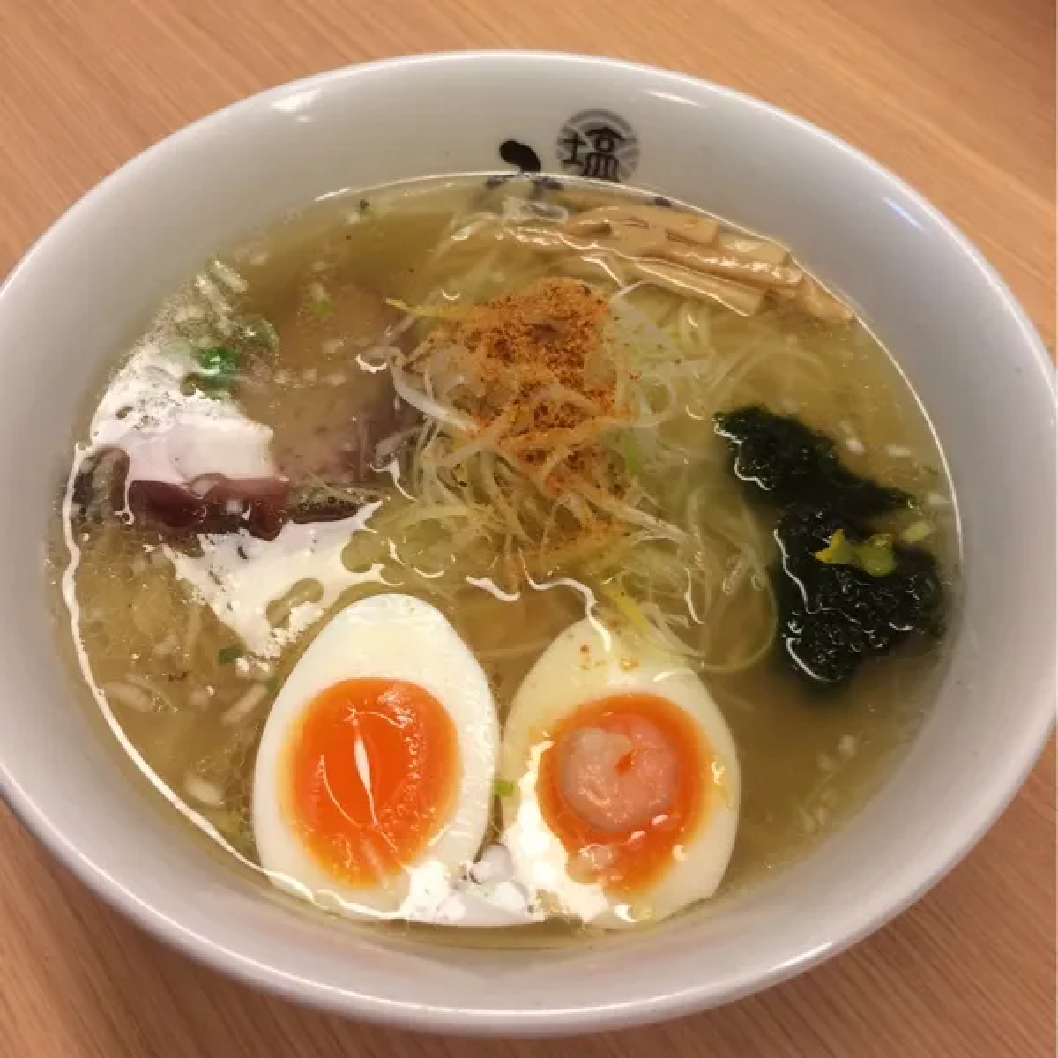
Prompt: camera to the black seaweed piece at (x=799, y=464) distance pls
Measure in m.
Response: 0.306 metres

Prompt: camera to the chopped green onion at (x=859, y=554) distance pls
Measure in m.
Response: 0.291 metres

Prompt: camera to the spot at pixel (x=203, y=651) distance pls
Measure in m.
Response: 0.293 metres

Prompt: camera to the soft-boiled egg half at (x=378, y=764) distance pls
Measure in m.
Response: 0.273 metres

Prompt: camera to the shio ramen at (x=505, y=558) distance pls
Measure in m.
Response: 0.303 metres

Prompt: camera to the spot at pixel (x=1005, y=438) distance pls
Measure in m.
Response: 0.281 metres

